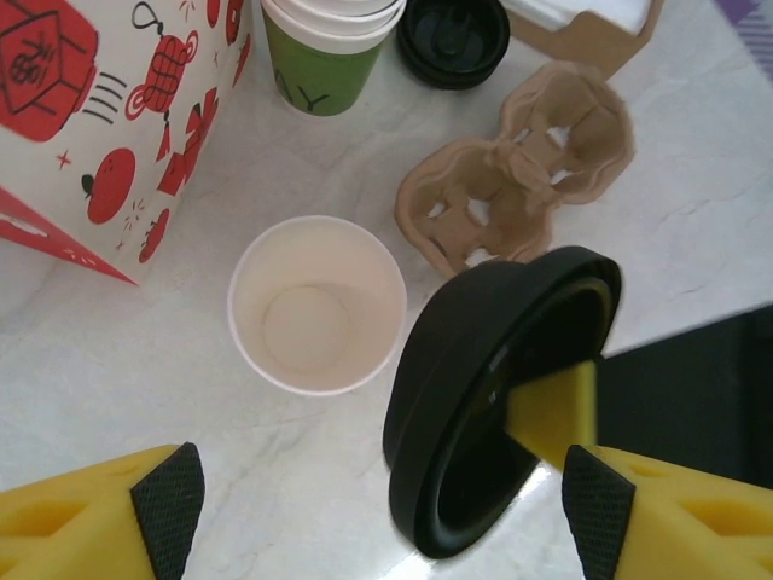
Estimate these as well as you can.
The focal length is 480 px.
Operator: Hey, if the robot just pushed the gripper straight forward, would it end up within 0.9 cm of the black lid?
Robot: No.
Operator: Out of reach or not: with a 40 cm straight-line reach from the fingertips, is the green paper cup out of reach?
Robot: No.
Operator: What horizontal direction, left or right, takes the green paper cup to the brown cardboard carrier in this picture?
Robot: right
Operator: quick one: does the green paper cup move right or left to get to the printed paper bag at (109, 109)?
Robot: left
Operator: Picture-wise, does getting the brown cardboard carrier to the black lid require moving it down or up?
Robot: down
Operator: How does the black lid compare with the printed paper bag at (109, 109) in distance from the camera? Answer farther or closer.
Robot: closer
Operator: To get to the brown cardboard carrier, which way along the depth axis does the black lid move, closer to the camera or farther from it?
Robot: farther
Operator: Looking from the green paper cup in the image, is the printed paper bag at (109, 109) up or down?
Robot: up
